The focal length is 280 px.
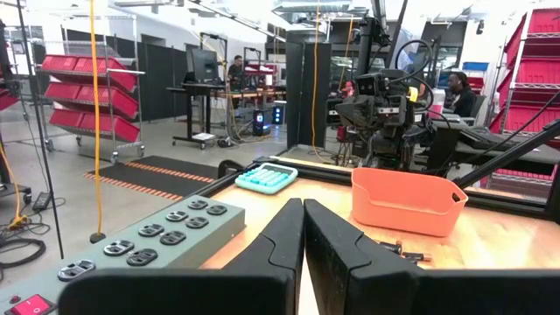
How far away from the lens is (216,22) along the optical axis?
5.330 metres

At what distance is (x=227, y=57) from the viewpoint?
17.333ft

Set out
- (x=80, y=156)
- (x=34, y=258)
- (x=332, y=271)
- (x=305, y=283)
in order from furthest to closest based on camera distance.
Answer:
(x=80, y=156)
(x=34, y=258)
(x=305, y=283)
(x=332, y=271)

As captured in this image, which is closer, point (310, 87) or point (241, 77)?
point (310, 87)

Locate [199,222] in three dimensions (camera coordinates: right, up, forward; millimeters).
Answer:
(-126, -95, 432)

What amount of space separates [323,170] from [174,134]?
15.902 ft

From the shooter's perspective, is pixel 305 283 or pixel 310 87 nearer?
pixel 305 283

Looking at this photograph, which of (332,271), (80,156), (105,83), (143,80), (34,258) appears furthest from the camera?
(143,80)

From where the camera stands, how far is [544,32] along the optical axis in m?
1.893

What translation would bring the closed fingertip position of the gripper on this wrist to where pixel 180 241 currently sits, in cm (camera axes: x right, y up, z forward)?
(-14.8, -9.0, 27.3)

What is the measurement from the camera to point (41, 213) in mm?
2233

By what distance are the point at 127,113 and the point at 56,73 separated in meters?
0.984

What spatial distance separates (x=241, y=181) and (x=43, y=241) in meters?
1.935

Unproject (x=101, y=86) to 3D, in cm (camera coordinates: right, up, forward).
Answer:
(-222.3, 91.2, 345.7)

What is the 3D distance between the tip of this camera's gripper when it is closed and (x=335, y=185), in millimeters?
678

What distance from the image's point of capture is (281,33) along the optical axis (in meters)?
5.541

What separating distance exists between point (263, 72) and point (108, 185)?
329.1cm

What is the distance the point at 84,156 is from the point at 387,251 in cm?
463.3

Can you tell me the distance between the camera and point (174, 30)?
17.255ft

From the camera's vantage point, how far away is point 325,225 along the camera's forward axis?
0.082 metres

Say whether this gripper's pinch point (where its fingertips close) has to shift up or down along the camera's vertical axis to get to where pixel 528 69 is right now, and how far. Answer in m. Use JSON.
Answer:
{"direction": "up", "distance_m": 0.675}

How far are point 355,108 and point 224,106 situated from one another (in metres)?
4.859

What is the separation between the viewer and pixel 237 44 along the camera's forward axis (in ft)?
17.854

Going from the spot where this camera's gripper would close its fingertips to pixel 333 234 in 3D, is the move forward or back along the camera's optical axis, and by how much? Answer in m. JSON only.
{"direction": "back", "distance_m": 0.034}

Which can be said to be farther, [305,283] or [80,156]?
[80,156]

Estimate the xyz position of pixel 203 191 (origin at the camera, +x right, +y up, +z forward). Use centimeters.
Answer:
(-17.3, -6.8, 62.1)

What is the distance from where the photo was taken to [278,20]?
17.397ft
